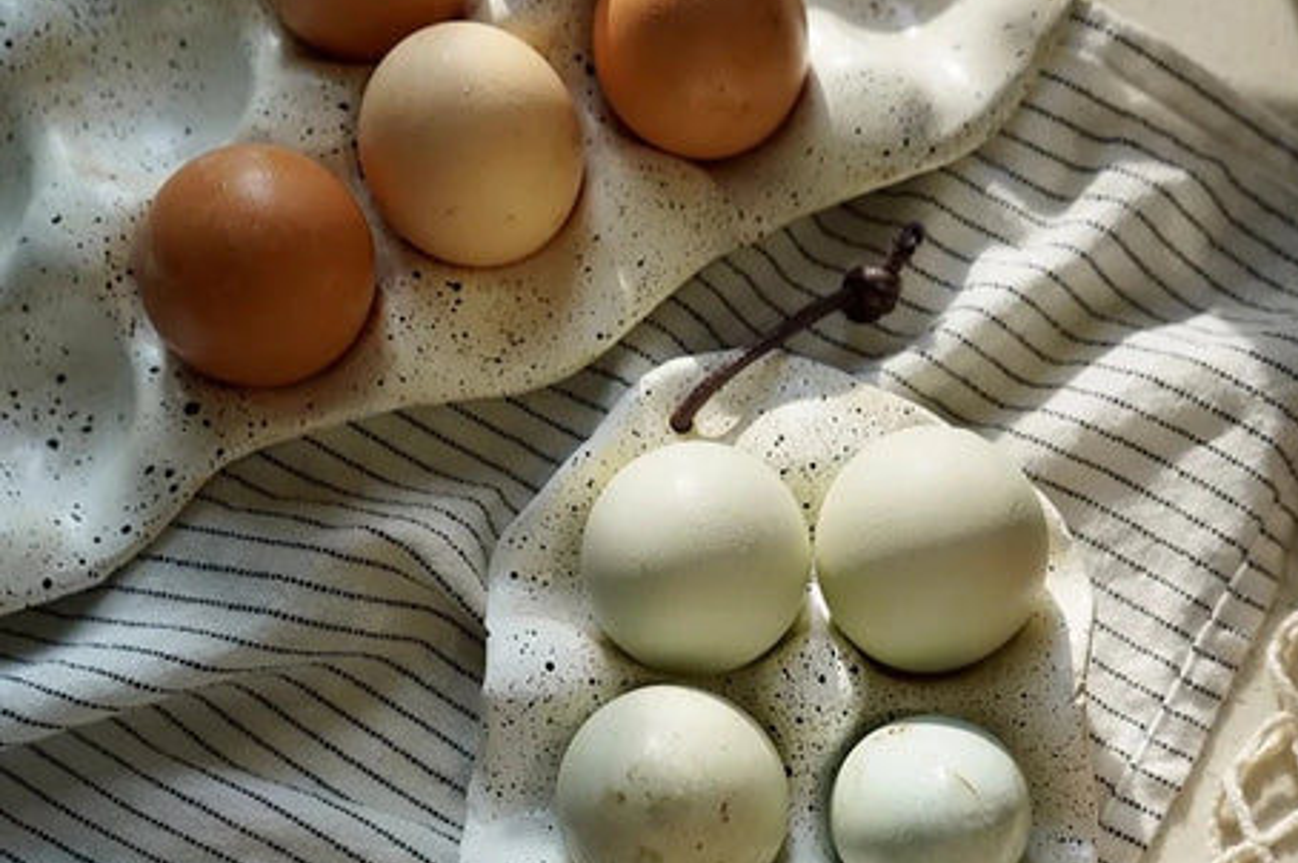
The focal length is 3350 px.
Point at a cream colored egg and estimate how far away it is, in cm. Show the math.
Location: (930, 547)
Edge pixels: (913, 670), (947, 424)
Apparent span = √((947 - 913)² + (670 - 424)²) = 248 px
Real span ≈ 4.7 cm
Distance from the camera = focal length × real span / apparent span = 3350 × 4.7 / 248 = 63.5 cm
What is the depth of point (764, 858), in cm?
62.5
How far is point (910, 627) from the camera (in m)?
0.632
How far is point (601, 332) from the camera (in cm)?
67.5
